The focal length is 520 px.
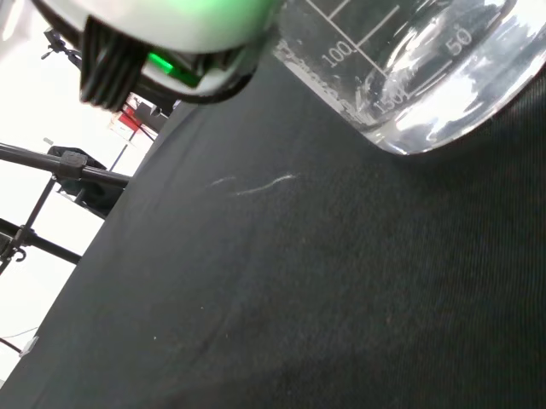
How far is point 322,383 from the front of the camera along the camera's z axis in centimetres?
12.3

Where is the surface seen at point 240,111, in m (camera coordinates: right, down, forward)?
(-0.026, -0.071, 0.391)

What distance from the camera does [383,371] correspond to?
0.11 meters

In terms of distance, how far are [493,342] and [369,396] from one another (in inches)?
1.15

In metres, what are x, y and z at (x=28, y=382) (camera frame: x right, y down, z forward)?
(-0.206, 0.148, 0.440)

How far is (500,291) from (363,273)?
0.140 feet

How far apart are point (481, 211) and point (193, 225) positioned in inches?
8.40

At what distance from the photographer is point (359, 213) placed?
0.15 meters

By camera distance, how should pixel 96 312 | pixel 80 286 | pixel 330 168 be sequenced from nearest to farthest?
pixel 330 168 → pixel 96 312 → pixel 80 286

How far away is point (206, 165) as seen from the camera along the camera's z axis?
0.38m

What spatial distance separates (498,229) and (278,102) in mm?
220

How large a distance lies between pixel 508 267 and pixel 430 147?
0.162ft

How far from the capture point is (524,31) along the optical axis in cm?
12.4

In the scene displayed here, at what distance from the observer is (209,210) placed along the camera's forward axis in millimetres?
294

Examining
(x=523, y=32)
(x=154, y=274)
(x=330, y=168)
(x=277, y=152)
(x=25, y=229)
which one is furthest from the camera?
(x=25, y=229)

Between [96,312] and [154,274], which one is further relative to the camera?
[96,312]

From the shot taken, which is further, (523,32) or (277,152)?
(277,152)

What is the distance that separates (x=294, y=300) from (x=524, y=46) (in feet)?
0.30

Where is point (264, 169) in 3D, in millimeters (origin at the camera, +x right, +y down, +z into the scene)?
(-5, -17, 255)

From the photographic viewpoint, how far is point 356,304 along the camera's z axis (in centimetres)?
13.0

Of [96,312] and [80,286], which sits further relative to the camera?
[80,286]

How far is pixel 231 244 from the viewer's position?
231mm

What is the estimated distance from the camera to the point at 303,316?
147 millimetres
